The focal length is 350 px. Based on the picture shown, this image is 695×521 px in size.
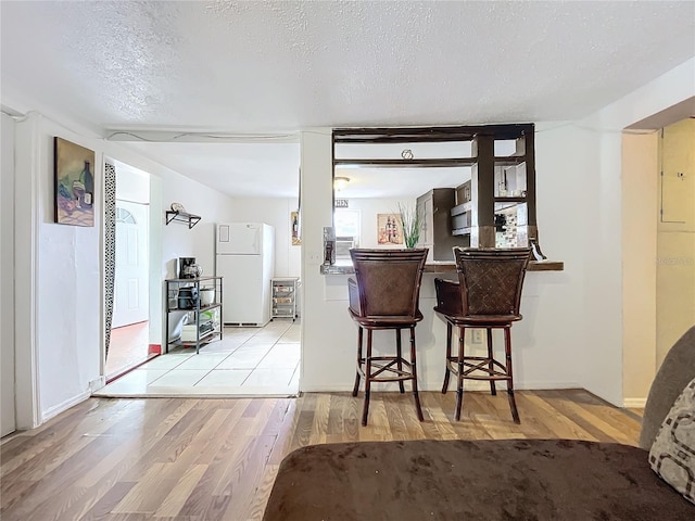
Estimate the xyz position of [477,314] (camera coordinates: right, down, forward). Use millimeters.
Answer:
(805, 333, 2197)

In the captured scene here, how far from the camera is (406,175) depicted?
437 cm

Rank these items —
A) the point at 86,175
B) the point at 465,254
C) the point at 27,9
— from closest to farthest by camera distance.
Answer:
the point at 27,9 < the point at 465,254 < the point at 86,175

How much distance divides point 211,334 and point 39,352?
2.22 metres

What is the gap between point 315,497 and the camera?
2.70ft

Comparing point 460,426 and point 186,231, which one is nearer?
point 460,426

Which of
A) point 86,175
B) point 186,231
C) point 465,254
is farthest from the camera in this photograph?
point 186,231

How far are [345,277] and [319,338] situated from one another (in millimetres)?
520

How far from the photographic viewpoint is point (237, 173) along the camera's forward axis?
4352 millimetres

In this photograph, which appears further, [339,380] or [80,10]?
[339,380]

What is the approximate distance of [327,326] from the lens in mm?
2783

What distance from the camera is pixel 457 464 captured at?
96 cm

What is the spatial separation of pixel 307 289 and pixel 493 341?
4.95 feet

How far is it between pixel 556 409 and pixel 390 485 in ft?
6.72

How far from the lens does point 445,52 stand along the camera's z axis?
5.68 ft

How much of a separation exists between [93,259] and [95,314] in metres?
0.43

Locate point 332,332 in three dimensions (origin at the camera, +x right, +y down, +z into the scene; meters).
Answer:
(-0.12, 0.57, 2.78)

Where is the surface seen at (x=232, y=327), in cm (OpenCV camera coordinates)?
(-176, 103, 545)

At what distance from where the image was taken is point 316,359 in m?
2.77

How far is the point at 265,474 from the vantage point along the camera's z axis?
1.70 m

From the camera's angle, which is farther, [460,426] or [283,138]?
[283,138]

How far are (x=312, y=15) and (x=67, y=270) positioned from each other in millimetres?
2363

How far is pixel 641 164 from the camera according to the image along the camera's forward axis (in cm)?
241
